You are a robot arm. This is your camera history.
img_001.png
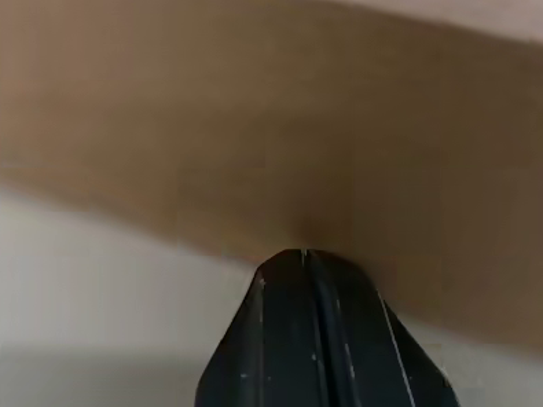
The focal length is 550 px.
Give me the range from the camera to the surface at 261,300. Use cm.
approx. 7.1cm
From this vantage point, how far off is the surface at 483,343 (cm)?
approx. 9.7cm
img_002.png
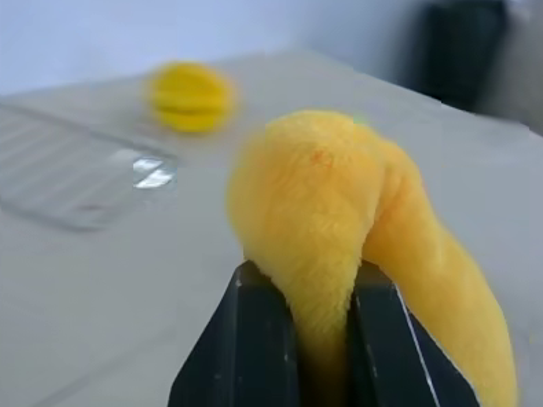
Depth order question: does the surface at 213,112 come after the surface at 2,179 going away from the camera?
yes
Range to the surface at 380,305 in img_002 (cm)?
approx. 7.0cm
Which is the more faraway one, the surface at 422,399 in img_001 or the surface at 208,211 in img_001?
the surface at 208,211 in img_001
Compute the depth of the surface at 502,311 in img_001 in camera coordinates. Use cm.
approx. 9.0cm
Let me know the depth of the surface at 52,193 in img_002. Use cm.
approx. 40.2cm
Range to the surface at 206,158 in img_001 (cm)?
approx. 8.4cm
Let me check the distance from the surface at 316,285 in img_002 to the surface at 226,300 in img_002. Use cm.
approx. 1.2cm
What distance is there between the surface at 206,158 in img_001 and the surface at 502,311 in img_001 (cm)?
approx. 5.5cm
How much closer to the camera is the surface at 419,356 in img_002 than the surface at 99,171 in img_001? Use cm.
3.2cm
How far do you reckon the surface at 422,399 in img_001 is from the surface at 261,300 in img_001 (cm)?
approx. 2.3cm
